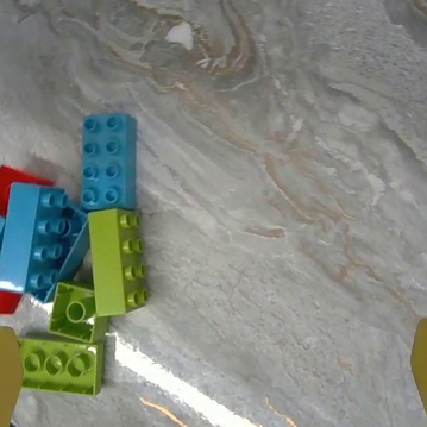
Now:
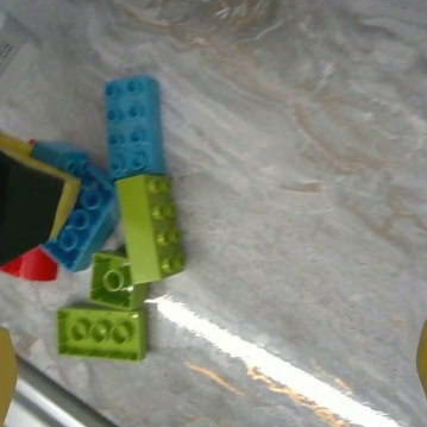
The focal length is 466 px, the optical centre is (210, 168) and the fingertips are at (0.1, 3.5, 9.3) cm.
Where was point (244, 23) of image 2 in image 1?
[223, 74]
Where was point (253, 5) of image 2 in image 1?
[233, 59]
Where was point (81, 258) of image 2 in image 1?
[44, 287]
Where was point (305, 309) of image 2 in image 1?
[261, 349]
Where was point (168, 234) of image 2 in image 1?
[135, 269]
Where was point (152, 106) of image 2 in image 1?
[129, 143]
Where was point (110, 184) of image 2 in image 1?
[81, 216]
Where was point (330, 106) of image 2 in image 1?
[296, 159]
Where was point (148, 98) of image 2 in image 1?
[126, 135]
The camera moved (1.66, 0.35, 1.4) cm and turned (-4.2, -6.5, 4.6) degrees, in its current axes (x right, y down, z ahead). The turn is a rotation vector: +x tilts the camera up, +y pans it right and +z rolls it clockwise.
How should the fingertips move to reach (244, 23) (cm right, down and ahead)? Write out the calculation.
Match in image 1: (223, 74)
Lens distortion: small
With the camera's turn undone = (223, 74) rotated by (4.2, 6.5, -4.6) degrees = (268, 34)
Disparity in x = 268 - 244 = 24 px
Pixels from centre = 268 - 210 = 58 px
Depth = (focal length * move right - pixels from centre * move ahead) / disparity = (466 * 1.66 - 58 * 1.4) / 24 = (773.56 - 81.2) / 24 = 692.36 / 24 = 28.8 cm
Right of the camera = (x - centre x) * depth / focal length = (244 - 210) * 28.8 / 466 = 2.1 cm
Down from the camera = (y - centre y) * depth / focal length = (23 - 168) * 28.8 / 466 = -9.0 cm
From the fingertips = (right, down, depth) - fingertips = (2.1, -9.0, 28.8) - (0.1, 3.5, 9.3) = (2.0, -12.5, 19.5) cm
Between the fingers? no
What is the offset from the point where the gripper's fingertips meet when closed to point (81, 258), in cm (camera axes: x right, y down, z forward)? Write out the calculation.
Match in image 1: (44, 287)
Lens distortion: small
With the camera's turn undone = (44, 287) rotated by (4.2, 6.5, -4.6) degrees = (112, 258)
Disparity in x = 112 - 81 = 31 px
Pixels from centre = 112 - 210 = -98 px
Depth = (focal length * move right - pixels from centre * move ahead) / disparity = (466 * 1.66 - (-98) * 1.4) / 31 = (773.56 - (-137.2)) / 31 = 910.76 / 31 = 29.4 cm
Right of the camera = (x - centre x) * depth / focal length = (81 - 210) * 29.4 / 466 = -8.1 cm
Down from the camera = (y - centre y) * depth / focal length = (258 - 168) * 29.4 / 466 = 5.7 cm
From the fingertips = (right, down, depth) - fingertips = (-8.1, 5.7, 29.4) - (0.1, 3.5, 9.3) = (-8.2, 2.2, 20.1) cm
Between the fingers? no
